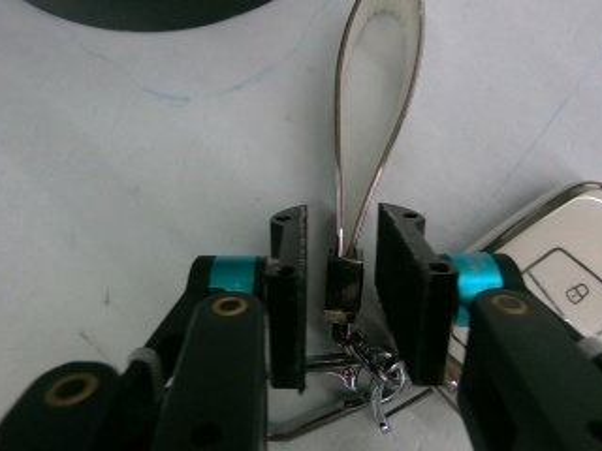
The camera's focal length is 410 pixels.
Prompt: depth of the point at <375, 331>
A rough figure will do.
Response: 0.11 m.

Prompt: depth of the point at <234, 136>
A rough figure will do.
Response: 0.12 m.

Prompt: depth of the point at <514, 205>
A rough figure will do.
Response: 0.11 m.

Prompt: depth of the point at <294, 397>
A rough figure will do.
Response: 0.11 m.

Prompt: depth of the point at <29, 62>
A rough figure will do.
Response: 0.12 m.

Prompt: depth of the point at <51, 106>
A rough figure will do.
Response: 0.12 m.

